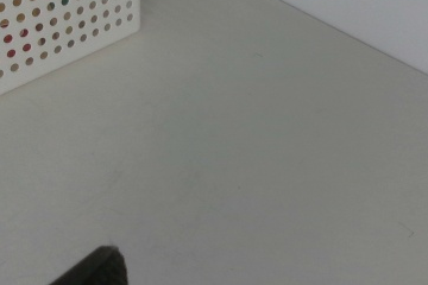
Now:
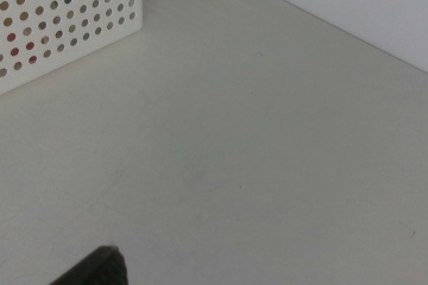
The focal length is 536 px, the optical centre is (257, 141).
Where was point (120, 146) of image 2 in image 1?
[118, 148]
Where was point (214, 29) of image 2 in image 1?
[212, 30]
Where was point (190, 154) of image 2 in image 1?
[188, 156]
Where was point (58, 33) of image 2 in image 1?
[55, 35]
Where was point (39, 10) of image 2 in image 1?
[36, 11]
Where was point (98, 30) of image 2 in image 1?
[95, 31]
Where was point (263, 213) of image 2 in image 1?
[261, 214]
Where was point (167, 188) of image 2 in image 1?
[165, 189]
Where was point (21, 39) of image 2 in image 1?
[18, 41]
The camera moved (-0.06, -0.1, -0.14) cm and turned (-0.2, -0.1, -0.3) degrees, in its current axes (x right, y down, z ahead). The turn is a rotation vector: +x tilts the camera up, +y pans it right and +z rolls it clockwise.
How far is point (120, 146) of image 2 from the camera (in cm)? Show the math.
Match in image 1: (118, 148)
Lens distortion: small
With the camera's turn undone = (118, 148) rotated by (0.2, 0.1, 0.3) degrees = (119, 145)
Shift in x = 119 - 120 = -1 px, too small to triangulate
Depth by eye: about 47.7 cm
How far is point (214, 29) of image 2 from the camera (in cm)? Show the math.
Match in image 1: (212, 30)
Lens distortion: small
With the camera's turn undone = (212, 30) rotated by (0.2, 0.1, 0.3) degrees = (213, 28)
Shift in x = 213 - 214 = -1 px, too small to triangulate
Depth by eye: about 64.5 cm
